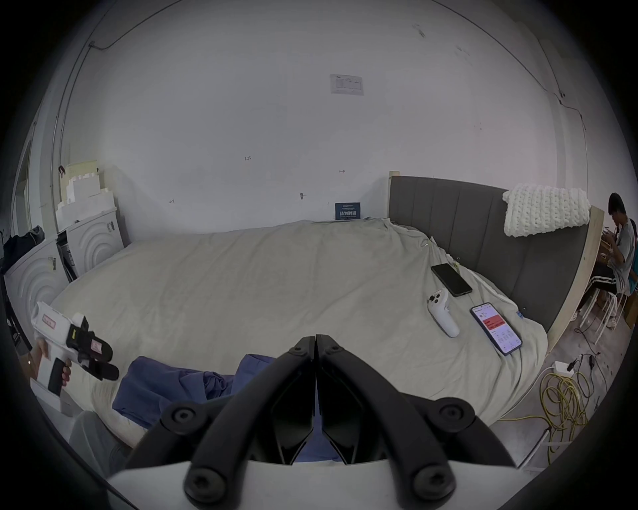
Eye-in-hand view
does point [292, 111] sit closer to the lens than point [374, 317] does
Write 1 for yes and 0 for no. 0
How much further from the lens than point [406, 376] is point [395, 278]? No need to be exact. 10 inches.
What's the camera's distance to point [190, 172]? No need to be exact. 41 inches.
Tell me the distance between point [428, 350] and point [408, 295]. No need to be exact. 7 inches.
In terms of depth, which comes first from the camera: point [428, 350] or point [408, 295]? Point [428, 350].
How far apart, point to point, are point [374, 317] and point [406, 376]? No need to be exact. 6 inches.
